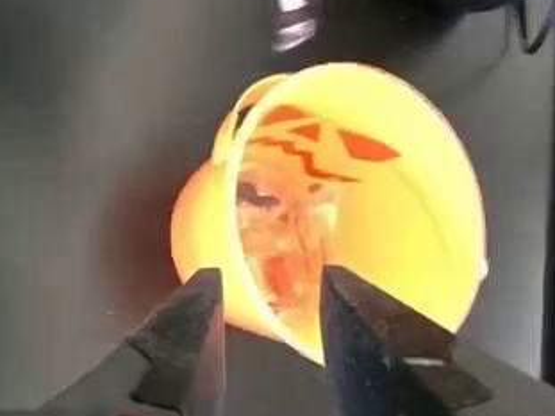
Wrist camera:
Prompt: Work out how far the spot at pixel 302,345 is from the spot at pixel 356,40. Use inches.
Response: It's about 10.4 inches.

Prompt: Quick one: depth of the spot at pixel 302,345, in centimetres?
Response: The depth is 25.9 centimetres.

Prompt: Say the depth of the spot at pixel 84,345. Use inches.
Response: Roughly 12.1 inches from the viewpoint.

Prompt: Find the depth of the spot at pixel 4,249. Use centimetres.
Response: The depth is 29.2 centimetres.

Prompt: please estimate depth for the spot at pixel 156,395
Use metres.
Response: 0.061 metres from the camera.

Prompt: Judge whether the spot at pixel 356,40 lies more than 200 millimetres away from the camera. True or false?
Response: true

